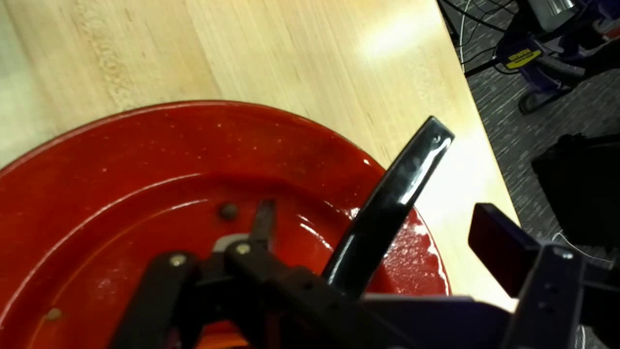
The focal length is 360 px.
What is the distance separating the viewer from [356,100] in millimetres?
228

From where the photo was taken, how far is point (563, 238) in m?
1.767

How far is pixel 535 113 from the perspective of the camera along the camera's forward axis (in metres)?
1.784

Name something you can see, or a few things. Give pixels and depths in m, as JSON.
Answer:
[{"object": "spoon", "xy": [387, 213], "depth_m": 0.152}, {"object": "red plate", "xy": [146, 146], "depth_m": 0.159}]

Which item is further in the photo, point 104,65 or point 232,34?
point 232,34

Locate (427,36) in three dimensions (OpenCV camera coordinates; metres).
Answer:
(0.084, -0.100, 0.256)

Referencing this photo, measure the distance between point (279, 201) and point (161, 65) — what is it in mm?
95

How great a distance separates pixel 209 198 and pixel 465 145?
184 millimetres

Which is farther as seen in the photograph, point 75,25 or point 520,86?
point 520,86

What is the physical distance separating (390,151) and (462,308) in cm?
15.1

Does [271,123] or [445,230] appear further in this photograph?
[445,230]

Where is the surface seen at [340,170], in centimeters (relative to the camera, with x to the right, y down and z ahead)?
(1.6, -0.2, 19.4)

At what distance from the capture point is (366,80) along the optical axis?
0.233m

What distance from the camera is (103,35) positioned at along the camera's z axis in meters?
0.178

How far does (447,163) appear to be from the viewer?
0.822 feet

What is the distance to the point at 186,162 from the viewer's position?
169 millimetres

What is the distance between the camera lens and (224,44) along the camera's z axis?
0.200 meters

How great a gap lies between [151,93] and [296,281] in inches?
5.47
